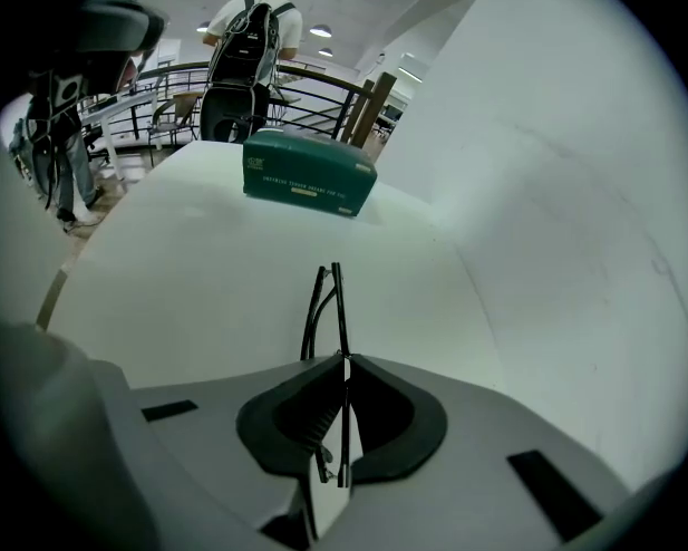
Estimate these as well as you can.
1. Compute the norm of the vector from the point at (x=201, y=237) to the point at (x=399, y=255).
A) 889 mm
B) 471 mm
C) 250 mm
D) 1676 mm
C) 250 mm
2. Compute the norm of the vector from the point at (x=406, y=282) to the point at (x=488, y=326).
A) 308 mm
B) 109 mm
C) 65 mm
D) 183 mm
D) 183 mm
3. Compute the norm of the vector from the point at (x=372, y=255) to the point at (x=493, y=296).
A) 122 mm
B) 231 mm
B) 231 mm
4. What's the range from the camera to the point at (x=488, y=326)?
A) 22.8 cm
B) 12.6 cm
A) 22.8 cm
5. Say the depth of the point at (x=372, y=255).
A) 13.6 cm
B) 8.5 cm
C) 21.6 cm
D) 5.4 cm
C) 21.6 cm
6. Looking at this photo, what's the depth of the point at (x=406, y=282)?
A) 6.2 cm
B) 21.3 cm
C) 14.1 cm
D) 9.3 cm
B) 21.3 cm
